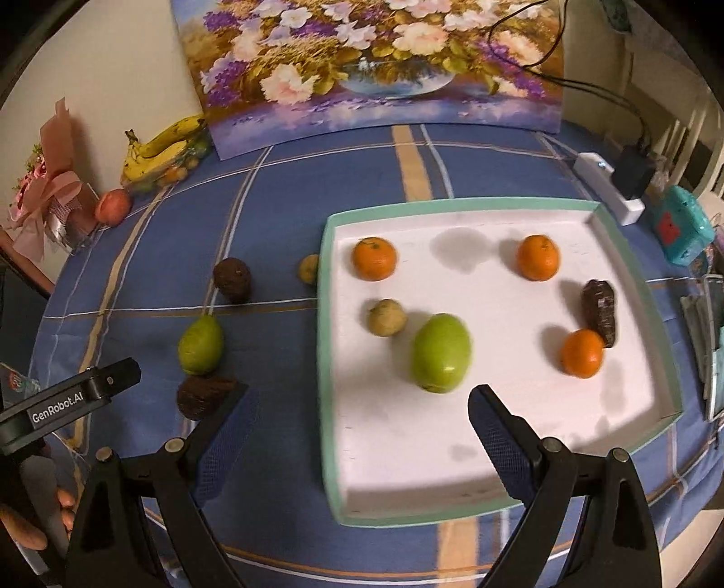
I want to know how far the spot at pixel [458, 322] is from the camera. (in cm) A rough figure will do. Around 16 centimetres
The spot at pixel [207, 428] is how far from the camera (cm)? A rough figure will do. Around 7 centimetres
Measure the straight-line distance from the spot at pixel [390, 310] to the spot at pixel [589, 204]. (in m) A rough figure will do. Around 0.25 metres
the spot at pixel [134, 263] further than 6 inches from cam Yes
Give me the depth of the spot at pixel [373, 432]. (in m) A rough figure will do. Around 0.17 metres
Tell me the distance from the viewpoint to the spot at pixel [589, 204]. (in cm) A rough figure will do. Around 20 centimetres
